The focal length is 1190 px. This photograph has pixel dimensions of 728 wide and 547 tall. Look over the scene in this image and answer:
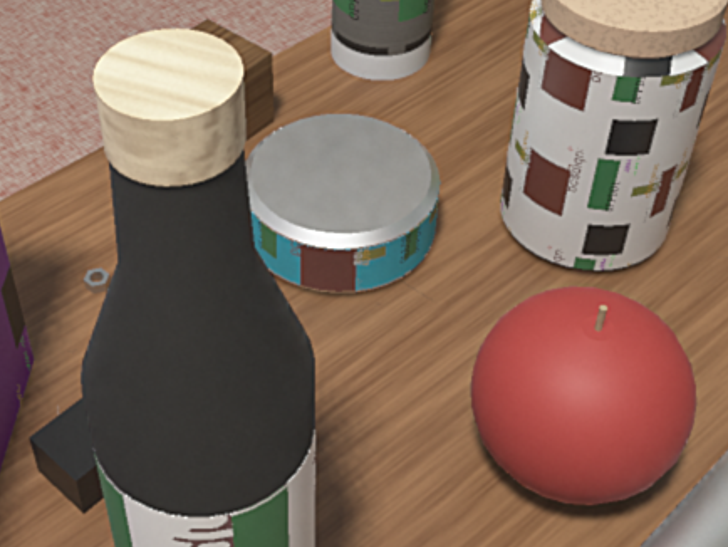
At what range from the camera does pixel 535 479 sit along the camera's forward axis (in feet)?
1.349

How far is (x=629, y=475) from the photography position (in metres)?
0.403

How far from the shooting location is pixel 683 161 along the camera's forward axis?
1.602 ft

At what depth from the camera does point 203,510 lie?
296 mm

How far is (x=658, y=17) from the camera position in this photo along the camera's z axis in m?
0.432

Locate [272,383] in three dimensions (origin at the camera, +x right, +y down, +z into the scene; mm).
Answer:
(-22, 26, 283)

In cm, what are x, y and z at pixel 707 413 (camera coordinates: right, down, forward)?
(13.1, 5.3, 47.2)

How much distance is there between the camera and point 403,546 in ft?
1.399

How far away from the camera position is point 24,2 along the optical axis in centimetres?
180.1

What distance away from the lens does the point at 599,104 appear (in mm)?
453

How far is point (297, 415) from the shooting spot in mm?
292
